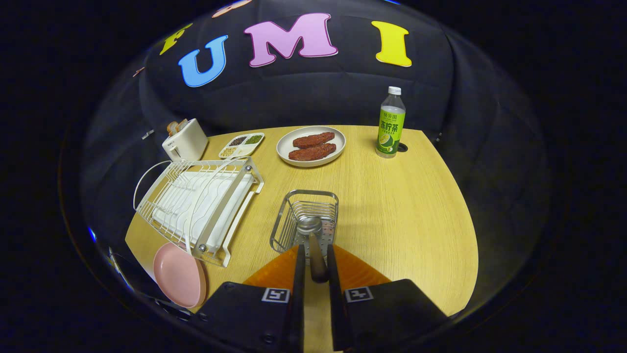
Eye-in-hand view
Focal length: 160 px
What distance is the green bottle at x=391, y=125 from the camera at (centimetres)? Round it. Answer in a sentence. The distance from the camera to the green bottle at x=391, y=125 is 32 centimeters.
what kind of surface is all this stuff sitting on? a light wooden table
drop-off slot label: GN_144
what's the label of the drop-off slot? it's GN_144
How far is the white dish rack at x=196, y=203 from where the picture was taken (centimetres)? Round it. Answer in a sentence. The white dish rack at x=196, y=203 is at a depth of 33 centimeters.
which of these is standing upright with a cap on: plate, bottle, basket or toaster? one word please bottle
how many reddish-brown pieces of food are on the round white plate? there are two pieces on it.
